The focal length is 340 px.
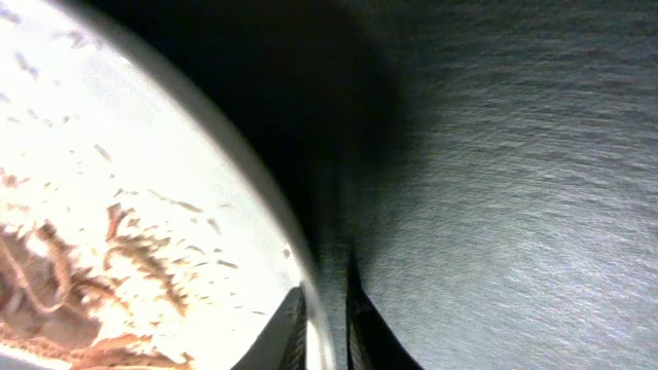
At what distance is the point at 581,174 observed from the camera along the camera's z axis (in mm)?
70

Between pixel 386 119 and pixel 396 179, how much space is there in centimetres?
1.5

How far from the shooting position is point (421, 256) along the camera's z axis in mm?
89

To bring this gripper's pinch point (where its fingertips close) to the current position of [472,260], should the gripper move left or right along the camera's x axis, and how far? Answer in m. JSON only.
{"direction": "right", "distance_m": 0.038}

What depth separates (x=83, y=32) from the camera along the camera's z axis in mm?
77

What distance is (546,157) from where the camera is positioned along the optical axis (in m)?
0.070

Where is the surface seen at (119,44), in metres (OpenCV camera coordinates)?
(-0.049, -0.033, 0.077)

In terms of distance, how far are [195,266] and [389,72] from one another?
81 mm

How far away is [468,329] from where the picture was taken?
0.322ft

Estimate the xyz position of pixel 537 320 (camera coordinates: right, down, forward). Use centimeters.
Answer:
(5.7, 3.7, 9.1)

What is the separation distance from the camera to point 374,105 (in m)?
0.072

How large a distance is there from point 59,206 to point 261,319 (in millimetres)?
72

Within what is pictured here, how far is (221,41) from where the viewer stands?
0.072 m

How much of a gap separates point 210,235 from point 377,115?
6.0 centimetres

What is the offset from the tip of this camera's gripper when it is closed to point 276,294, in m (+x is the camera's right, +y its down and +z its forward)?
(-0.016, 0.000, 0.008)

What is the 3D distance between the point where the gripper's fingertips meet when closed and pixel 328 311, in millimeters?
13

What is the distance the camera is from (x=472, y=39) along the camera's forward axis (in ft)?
0.204

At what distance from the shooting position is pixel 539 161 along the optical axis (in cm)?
7.1

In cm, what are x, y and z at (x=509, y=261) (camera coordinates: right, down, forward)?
(4.5, 1.9, 8.4)

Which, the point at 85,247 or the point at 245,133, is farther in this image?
the point at 85,247

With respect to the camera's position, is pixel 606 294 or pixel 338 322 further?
pixel 338 322

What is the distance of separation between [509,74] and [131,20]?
0.081m

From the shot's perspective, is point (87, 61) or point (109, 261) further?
point (109, 261)

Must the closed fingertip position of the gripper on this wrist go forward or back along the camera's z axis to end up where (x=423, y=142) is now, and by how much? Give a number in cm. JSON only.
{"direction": "back", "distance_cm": 2.2}

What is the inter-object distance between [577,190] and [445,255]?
0.033 meters
